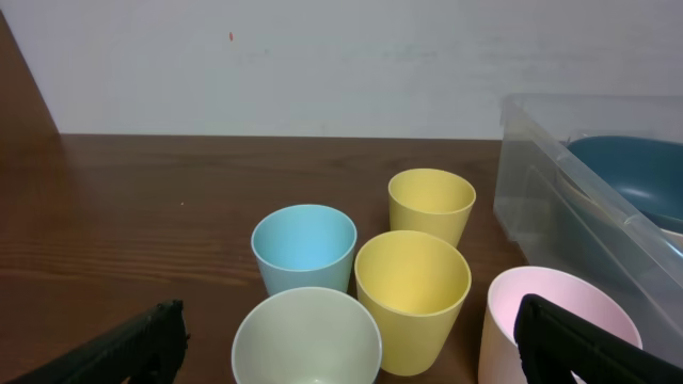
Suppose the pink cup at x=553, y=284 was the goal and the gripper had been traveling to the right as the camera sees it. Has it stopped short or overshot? Stopped short.
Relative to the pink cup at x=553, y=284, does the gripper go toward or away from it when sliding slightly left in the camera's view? Away from.
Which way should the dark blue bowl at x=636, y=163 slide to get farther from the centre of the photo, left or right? Right.
